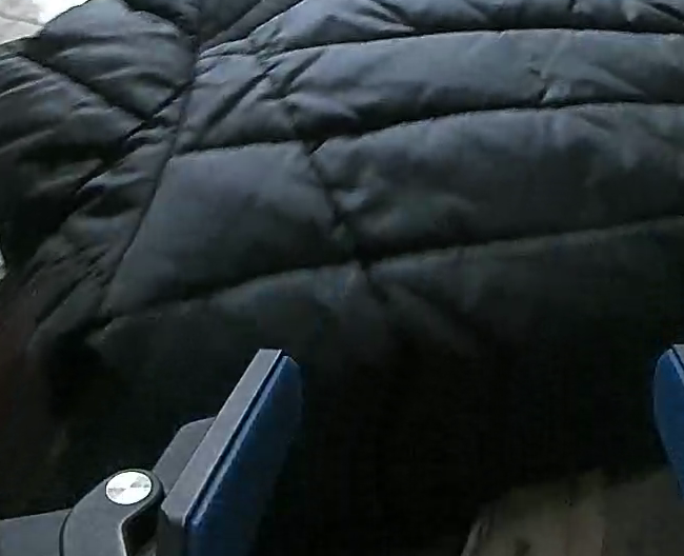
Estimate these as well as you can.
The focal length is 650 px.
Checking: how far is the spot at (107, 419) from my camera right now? 7 inches
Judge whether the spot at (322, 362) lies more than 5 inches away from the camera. Yep
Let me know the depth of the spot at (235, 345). 7 inches
